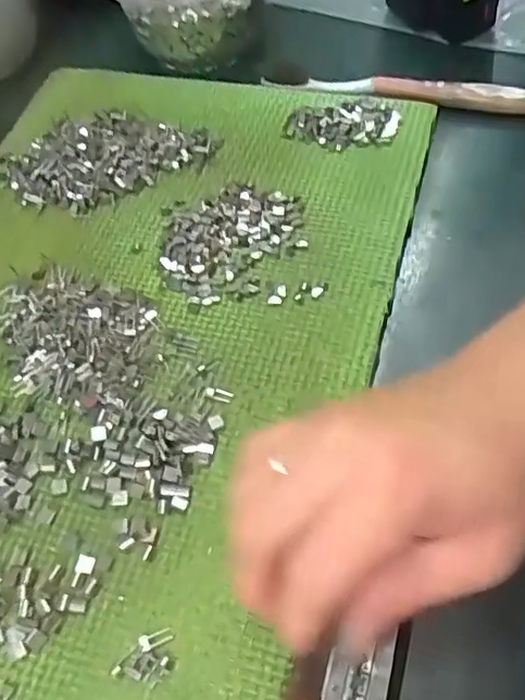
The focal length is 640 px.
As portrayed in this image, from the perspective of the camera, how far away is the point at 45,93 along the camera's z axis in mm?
448

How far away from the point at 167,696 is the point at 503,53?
0.42m

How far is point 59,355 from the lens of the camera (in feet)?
1.04

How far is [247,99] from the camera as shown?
413 mm

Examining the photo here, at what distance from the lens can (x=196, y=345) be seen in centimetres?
31.5

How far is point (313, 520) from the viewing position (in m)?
0.19

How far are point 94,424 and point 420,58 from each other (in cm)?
34.6

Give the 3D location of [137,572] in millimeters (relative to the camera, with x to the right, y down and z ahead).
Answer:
(-50, 89, 257)

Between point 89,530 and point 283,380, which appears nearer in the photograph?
point 89,530

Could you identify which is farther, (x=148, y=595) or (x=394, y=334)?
(x=394, y=334)

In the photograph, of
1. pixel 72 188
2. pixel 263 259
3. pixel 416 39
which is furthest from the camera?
pixel 416 39

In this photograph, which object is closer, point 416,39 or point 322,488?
point 322,488

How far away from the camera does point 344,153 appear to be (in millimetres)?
377

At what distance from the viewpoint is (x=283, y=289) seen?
0.32m

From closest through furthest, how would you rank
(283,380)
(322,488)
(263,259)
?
(322,488), (283,380), (263,259)

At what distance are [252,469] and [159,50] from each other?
1.086ft

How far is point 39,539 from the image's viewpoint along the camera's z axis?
0.887ft

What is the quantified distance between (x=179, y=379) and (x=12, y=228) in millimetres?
152

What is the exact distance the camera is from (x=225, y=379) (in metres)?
0.30

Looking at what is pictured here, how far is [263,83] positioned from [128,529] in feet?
0.99

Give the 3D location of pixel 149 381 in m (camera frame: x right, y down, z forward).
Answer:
(-0.053, 0.015, 0.306)

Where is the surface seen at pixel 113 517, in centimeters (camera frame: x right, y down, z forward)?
(-6.2, 7.0, 27.0)

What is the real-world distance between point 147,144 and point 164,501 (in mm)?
226
